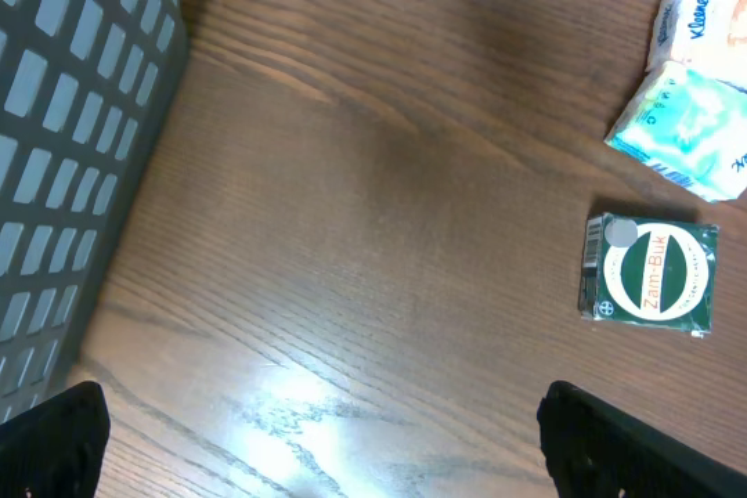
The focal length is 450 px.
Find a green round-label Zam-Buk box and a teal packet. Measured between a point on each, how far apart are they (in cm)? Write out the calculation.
Green round-label Zam-Buk box: at (649, 256), depth ≈ 25.6 cm
Teal packet: at (685, 129), depth ≈ 25.5 cm
Offset across the image ≈ 7.6 cm
Depth offset = 25.6 - 25.5 = 0.1 cm
Distance = √(offset across the image² + depth offset²) = √(7.6² + 0.1²) = 7.6 cm
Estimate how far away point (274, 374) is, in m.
0.305
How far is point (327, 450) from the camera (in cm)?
29.8
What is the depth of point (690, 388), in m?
0.272
